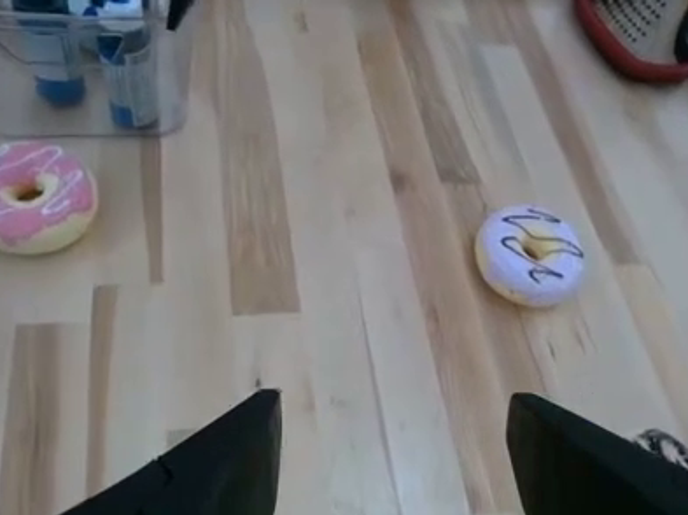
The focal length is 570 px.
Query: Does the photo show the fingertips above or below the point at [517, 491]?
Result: above
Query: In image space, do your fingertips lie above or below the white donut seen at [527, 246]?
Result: below
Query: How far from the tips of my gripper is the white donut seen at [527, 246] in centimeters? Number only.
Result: 35.5
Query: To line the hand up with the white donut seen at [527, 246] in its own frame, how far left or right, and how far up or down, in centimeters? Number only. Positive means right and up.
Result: (12.9, -4.3)
